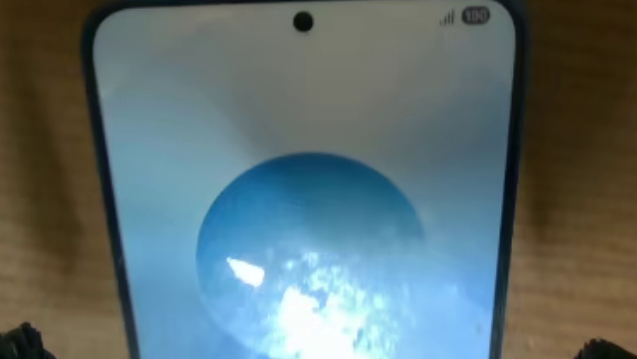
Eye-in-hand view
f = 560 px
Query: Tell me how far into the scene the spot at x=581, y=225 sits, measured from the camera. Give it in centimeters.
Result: About 11.4 cm.
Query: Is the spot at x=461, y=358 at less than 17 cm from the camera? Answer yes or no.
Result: Yes.
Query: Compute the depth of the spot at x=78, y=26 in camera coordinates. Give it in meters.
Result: About 0.097 m.
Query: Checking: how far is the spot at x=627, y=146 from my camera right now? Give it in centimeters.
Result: About 10.9 cm.
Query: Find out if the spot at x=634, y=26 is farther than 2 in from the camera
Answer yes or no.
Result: Yes.
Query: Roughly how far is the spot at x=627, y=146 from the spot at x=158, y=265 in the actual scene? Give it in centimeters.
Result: About 9.2 cm.
